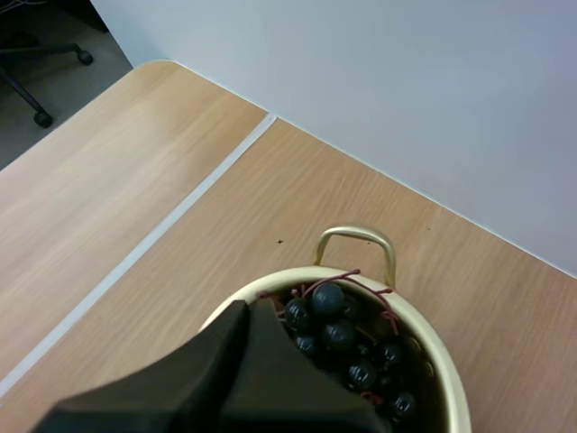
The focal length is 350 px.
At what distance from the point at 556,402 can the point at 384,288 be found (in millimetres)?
152

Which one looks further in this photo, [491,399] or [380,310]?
[491,399]

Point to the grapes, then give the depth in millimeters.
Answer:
(347, 343), 206 millimeters

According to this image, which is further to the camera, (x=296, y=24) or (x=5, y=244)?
(x=5, y=244)

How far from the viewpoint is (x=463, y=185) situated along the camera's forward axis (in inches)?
11.10

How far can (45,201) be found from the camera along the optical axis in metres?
0.379

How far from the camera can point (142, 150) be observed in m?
0.396

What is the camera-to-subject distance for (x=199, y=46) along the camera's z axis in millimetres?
390

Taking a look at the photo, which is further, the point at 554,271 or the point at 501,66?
the point at 554,271

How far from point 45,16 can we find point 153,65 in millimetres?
1966

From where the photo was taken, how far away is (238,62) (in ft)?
1.193

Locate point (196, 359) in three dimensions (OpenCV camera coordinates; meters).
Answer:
(-0.020, 0.029, 0.072)

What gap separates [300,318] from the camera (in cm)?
21.4

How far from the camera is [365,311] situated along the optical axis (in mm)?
226

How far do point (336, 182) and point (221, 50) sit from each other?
0.187 m

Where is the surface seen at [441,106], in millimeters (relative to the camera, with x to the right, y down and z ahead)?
(102, -77, 238)

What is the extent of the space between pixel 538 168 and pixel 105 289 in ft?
1.181

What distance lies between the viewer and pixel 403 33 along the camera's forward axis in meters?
0.214
